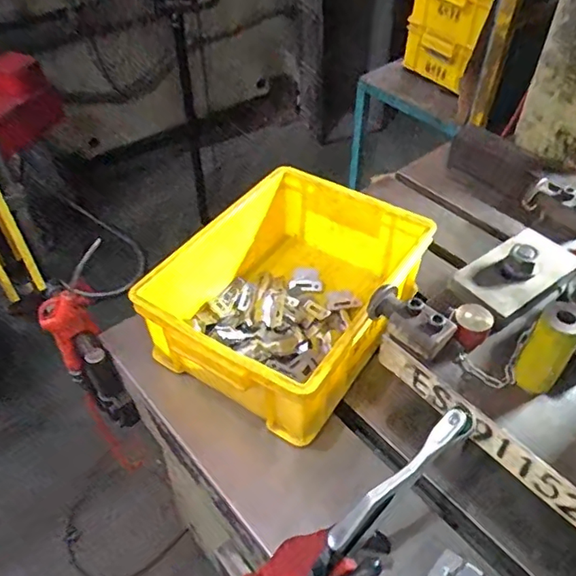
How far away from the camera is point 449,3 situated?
53.30 inches

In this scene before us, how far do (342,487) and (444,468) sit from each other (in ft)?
0.40

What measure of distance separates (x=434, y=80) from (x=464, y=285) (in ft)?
3.56

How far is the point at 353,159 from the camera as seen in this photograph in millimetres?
1758

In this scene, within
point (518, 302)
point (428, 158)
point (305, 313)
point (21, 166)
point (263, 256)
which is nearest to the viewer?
point (518, 302)

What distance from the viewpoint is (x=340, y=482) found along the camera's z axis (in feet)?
1.95

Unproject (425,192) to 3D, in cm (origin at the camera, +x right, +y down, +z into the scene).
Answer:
(25.6, -17.8, 98.8)

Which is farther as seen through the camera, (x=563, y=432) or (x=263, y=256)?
(x=263, y=256)

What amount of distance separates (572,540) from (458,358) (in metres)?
0.23

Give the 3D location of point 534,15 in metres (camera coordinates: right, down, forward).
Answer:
(0.497, -0.550, 1.078)

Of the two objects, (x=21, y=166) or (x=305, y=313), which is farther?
(x=21, y=166)

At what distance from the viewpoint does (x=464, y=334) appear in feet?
1.85

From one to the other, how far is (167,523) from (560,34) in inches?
58.25

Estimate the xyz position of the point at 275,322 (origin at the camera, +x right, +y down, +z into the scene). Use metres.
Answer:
(-0.016, 0.048, 0.723)

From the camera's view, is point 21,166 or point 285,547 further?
point 21,166

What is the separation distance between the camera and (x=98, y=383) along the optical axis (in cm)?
79.4

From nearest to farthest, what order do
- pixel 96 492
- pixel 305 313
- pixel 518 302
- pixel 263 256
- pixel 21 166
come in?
pixel 518 302
pixel 305 313
pixel 263 256
pixel 96 492
pixel 21 166

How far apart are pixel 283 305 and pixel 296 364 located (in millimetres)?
113

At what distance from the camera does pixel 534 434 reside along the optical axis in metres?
0.50

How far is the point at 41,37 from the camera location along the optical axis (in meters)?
2.41

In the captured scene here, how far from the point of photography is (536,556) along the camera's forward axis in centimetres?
55.5

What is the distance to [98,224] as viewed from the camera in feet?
7.67

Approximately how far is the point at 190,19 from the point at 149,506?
1.70 metres
